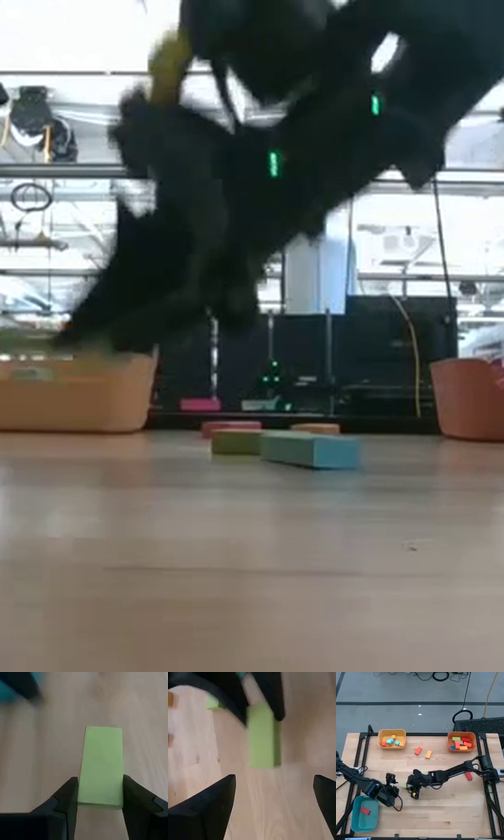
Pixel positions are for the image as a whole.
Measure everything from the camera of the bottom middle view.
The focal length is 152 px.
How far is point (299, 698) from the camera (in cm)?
19.2
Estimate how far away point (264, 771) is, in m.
0.21
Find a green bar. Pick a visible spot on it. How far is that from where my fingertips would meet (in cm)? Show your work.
Where the fingertips would meet: at (274, 783), depth ~ 11.0 cm
Green bar: at (263, 736), depth ~ 15.2 cm
Ahead = object depth - fingertip depth = 15.2 - 11.0 = 4.2 cm
Right of the fingertips ~ -0.7 cm
Down from the fingertips ~ -4.0 cm
Straight-line distance = sqrt(ahead**2 + right**2 + down**2) = sqrt(4.2**2 + (-0.7)**2 + (-4.0)**2) = 5.8 cm
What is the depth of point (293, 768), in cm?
19.4
